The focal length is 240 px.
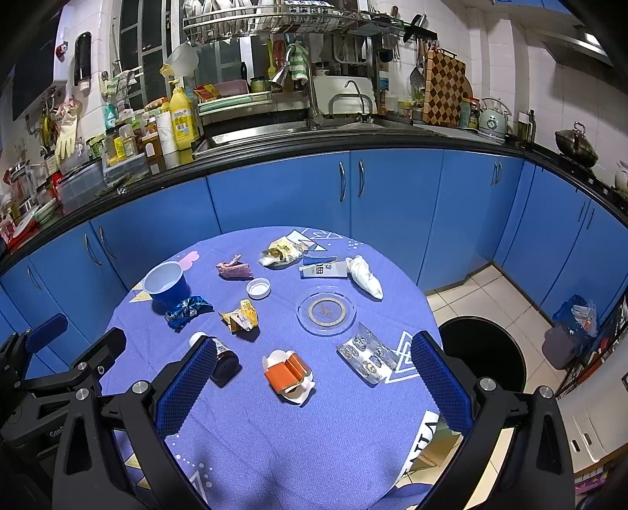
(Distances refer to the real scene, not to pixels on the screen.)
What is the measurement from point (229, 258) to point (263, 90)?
811 mm

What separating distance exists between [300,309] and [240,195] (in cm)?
34.8

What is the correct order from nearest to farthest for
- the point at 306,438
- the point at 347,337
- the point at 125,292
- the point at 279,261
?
the point at 306,438 → the point at 347,337 → the point at 279,261 → the point at 125,292

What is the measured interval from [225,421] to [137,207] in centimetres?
53.0

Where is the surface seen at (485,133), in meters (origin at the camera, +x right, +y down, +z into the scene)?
(1.031, -0.796, 1.006)

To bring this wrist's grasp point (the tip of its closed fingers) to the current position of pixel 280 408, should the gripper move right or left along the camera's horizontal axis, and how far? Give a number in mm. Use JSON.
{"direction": "left", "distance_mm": 39}

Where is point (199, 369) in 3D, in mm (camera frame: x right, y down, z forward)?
(-49, 45, 89)

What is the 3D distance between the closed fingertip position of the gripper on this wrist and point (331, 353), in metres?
0.187

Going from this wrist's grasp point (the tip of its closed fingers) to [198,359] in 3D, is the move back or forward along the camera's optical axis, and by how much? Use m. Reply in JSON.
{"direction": "back", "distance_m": 0.040}

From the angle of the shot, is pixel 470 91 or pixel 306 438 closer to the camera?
pixel 306 438

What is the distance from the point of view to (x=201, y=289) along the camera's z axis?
40.2 cm

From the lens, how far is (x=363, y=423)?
22.1 centimetres

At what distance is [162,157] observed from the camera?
67.7 cm

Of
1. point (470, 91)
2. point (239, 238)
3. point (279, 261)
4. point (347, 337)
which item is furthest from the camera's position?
point (470, 91)

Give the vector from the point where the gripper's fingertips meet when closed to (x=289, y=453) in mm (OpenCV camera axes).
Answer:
(-27, 162, 68)

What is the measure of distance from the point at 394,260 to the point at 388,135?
472 mm

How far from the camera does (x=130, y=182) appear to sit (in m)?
0.448

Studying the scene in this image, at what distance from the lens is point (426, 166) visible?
2.211ft

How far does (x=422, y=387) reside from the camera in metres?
0.244

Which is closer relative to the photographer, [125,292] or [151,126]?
[125,292]

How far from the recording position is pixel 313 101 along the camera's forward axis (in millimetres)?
813

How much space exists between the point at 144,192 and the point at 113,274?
28.9cm

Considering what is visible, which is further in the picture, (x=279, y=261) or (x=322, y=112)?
(x=322, y=112)

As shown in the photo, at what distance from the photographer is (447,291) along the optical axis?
3.734 feet

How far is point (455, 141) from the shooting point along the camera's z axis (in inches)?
25.43

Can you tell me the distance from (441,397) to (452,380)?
0.011m

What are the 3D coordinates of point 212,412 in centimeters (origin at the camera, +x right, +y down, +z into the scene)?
(-12.2, 17.6, 23.2)
